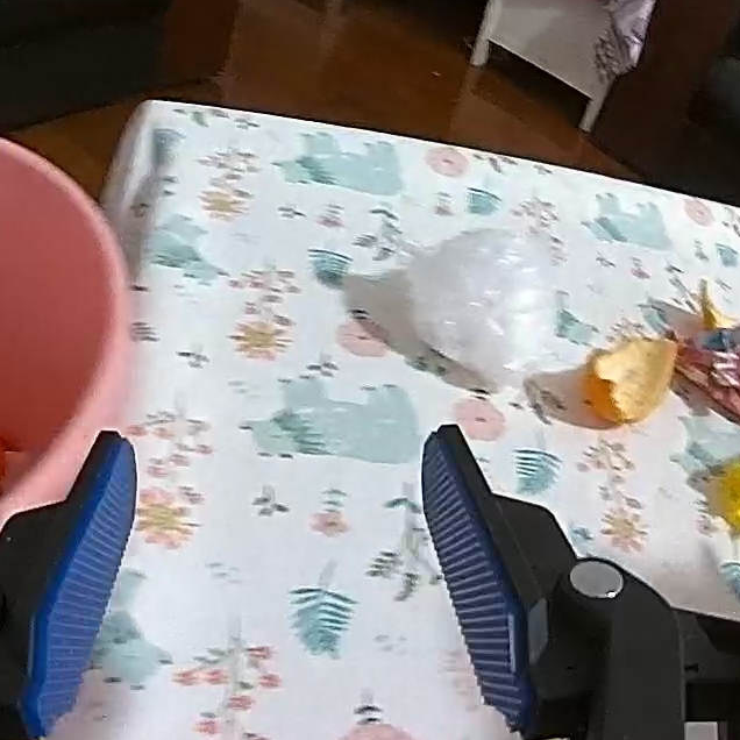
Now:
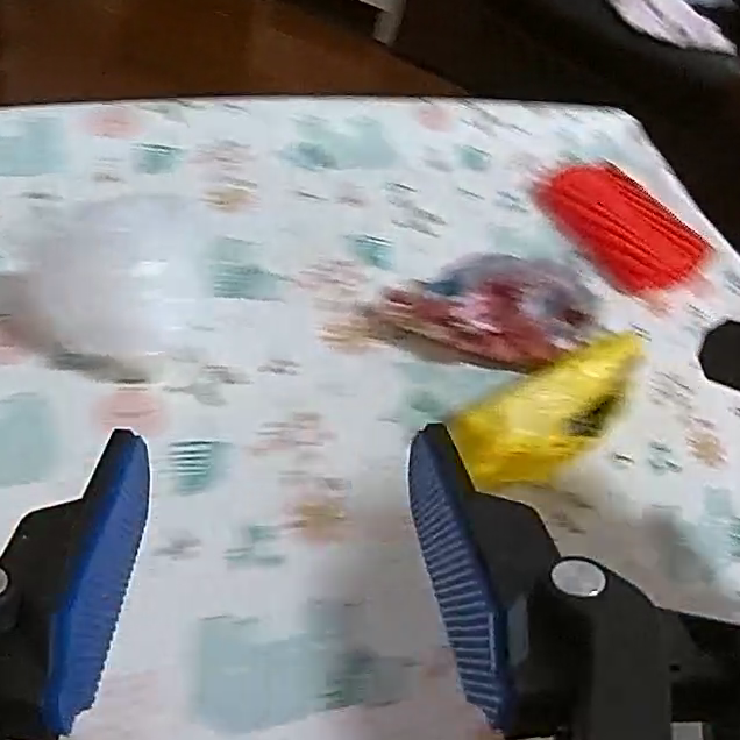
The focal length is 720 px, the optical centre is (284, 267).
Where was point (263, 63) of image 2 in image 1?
[464, 127]
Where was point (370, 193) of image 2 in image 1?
[651, 270]
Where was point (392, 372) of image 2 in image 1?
[676, 422]
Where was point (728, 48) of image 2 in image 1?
out of view
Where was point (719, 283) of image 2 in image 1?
out of view
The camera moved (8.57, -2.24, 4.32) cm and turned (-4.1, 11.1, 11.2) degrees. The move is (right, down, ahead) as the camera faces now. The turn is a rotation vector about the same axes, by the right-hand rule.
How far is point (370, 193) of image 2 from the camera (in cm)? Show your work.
Match in image 1: (651, 270)
Lens distortion: too large to triangulate
Estimated depth ≈ 36.3 cm
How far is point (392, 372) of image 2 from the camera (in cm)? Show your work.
Match in image 1: (676, 422)
Lens distortion: too large to triangulate
Estimated depth ≈ 27.8 cm
